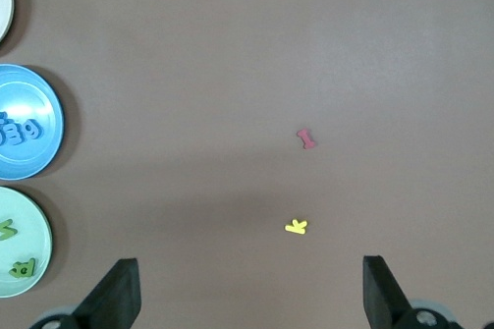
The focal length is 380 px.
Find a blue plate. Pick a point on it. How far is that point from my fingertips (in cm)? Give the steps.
Where the fingertips would meet: at (252, 262), depth ≈ 16.4 cm
Blue plate: at (12, 117), depth ≈ 65.7 cm
Forward = object depth − fingertip depth = 65.7 − 16.4 = 49.3 cm
Right of the fingertips ≈ -45.1 cm
Down from the fingertips ≈ -7.2 cm
Total distance = √(forward² + right² + down²) = √(49.3² + (-45.1)² + (-7.2)²) = 67.2 cm
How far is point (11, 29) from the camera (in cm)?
65.3
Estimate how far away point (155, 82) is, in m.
0.64
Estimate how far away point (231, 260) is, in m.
0.64
